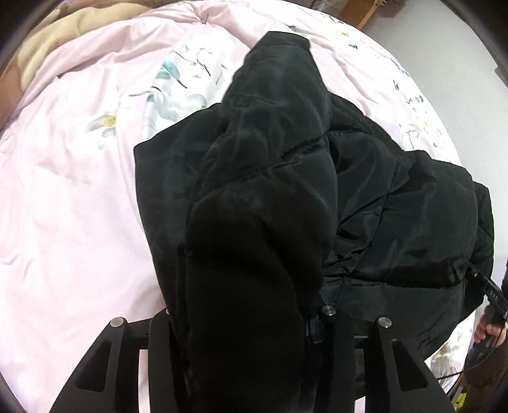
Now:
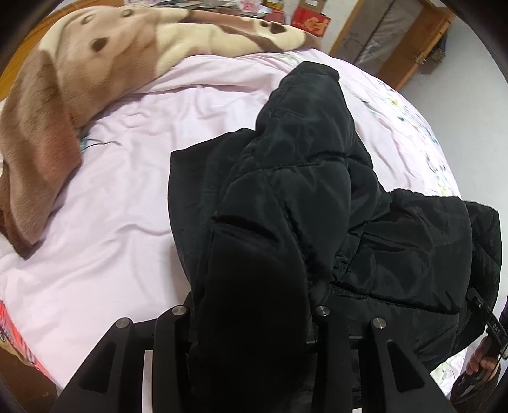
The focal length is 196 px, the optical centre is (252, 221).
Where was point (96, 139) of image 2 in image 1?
out of view
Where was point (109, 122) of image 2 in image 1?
out of view
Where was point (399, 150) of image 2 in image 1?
[358, 78]
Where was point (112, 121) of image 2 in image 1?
out of view
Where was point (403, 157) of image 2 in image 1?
[365, 86]
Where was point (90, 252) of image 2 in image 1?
out of view
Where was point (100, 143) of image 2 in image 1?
out of view
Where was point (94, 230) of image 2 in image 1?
out of view
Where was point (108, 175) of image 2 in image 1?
out of view
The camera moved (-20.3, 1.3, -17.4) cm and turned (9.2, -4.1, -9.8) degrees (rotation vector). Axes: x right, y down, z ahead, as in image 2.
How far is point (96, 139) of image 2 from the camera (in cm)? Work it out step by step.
In image 1: out of view, so can't triangulate
Depth ≈ 32.6 cm
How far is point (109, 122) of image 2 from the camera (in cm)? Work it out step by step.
In image 1: out of view, so can't triangulate
Depth ≈ 34.5 cm
